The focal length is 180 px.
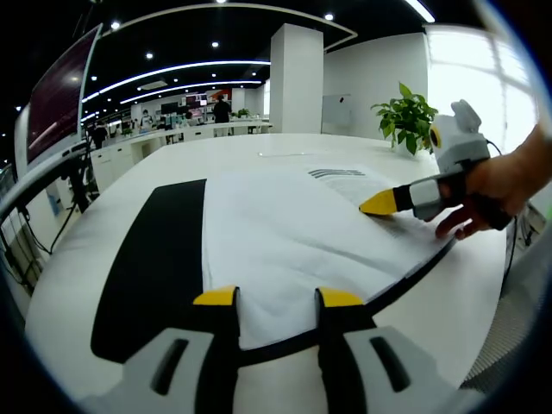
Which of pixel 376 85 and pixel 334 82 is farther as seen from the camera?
pixel 334 82

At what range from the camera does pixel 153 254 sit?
148 mm

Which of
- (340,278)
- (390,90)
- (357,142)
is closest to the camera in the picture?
(340,278)

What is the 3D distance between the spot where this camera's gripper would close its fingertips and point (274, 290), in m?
0.009

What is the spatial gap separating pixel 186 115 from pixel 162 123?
1131mm

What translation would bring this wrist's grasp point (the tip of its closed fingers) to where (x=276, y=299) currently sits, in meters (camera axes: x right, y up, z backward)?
(-0.005, -0.006, 0.001)

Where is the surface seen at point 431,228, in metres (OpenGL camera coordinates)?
(0.197, -0.027, -0.170)

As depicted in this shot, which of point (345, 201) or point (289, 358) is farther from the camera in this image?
point (345, 201)

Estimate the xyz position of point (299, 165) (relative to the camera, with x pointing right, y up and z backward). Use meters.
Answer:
(0.051, 0.099, -0.422)

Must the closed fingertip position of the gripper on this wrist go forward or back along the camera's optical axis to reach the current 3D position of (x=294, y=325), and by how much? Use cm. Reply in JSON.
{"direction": "back", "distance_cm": 1.9}

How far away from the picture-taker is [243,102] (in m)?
6.04

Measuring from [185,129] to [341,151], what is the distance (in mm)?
2085

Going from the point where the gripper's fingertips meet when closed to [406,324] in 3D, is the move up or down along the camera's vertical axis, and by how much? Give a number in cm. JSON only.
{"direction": "down", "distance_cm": 2.8}

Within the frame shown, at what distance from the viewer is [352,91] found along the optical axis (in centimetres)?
269.9

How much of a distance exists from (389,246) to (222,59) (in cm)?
539.1

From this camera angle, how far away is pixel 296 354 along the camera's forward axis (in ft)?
0.27

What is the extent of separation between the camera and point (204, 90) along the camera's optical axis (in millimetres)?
5383

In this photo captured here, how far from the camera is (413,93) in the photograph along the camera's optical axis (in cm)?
162.7

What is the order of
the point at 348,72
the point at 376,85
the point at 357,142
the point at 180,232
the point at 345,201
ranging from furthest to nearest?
the point at 348,72
the point at 376,85
the point at 357,142
the point at 345,201
the point at 180,232

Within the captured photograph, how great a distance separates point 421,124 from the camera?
525mm

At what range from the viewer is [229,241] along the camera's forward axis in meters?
0.17

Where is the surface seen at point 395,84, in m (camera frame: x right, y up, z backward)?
(1.773, 1.857, -1.839)

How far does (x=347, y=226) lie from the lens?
18.6 cm

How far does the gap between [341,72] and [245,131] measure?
9.525 feet

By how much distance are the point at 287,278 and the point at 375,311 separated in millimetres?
74

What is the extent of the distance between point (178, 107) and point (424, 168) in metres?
5.81

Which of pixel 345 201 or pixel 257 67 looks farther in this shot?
pixel 257 67
